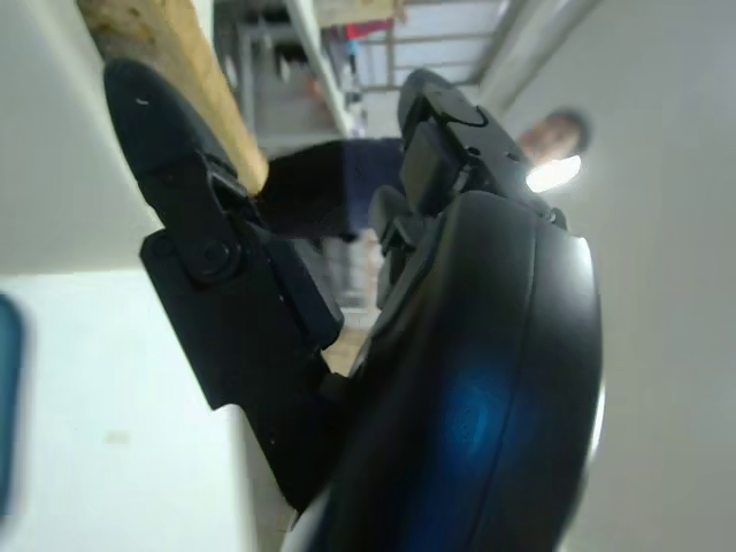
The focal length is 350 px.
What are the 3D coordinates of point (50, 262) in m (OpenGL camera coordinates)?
(-0.186, 0.006, -0.206)

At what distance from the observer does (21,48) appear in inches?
4.58

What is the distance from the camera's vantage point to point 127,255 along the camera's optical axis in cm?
19.9

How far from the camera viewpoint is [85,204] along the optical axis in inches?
6.63

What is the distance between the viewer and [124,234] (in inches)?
7.23

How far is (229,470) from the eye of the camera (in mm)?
531

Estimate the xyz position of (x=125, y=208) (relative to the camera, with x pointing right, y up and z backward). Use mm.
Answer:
(-115, 31, -170)

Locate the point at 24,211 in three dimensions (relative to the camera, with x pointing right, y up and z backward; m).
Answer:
(-0.171, 0.031, -0.174)

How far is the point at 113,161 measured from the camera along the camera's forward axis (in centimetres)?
15.1

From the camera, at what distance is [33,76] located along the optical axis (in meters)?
0.12

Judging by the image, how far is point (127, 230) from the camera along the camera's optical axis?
18.2 cm

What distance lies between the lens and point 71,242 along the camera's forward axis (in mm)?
191
